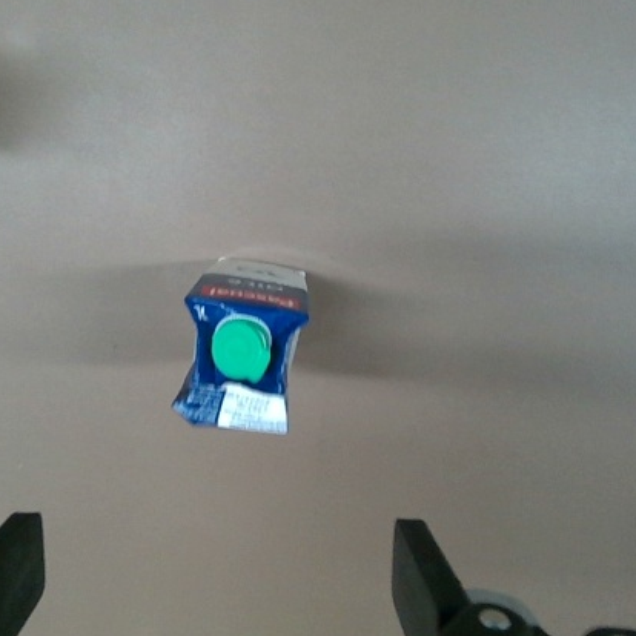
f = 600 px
* **fingertips to the milk at pixel (243, 352) (cm; positive means right and down and forward):** [0, -3, 16]
